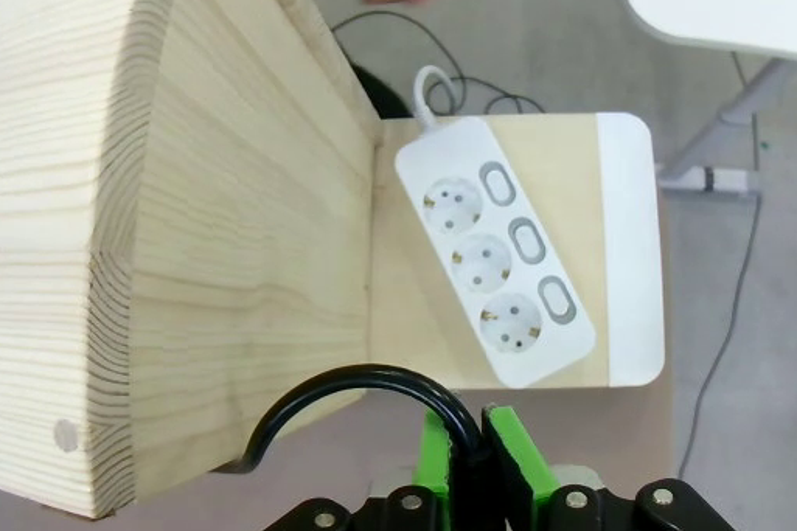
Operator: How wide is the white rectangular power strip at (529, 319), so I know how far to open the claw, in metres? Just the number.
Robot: 0.066
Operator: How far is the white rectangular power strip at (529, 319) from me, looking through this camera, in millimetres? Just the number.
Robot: 343
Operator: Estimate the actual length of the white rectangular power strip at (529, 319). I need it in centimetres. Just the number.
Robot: 17.3
